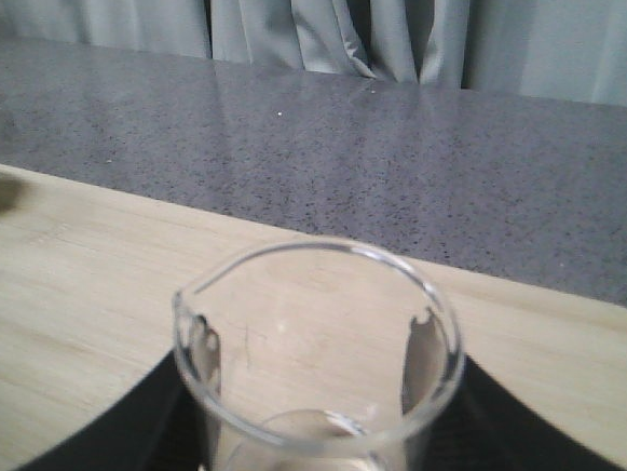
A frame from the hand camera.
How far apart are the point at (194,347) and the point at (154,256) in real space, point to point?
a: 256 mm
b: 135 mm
b
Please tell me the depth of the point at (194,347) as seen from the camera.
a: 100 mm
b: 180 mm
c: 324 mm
a
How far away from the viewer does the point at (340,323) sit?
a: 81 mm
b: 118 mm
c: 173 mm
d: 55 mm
b
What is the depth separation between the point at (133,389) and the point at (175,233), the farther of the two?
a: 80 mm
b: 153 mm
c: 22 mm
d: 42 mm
b
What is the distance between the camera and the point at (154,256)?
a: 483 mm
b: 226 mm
b
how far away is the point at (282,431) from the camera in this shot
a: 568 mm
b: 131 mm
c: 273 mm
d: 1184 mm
b
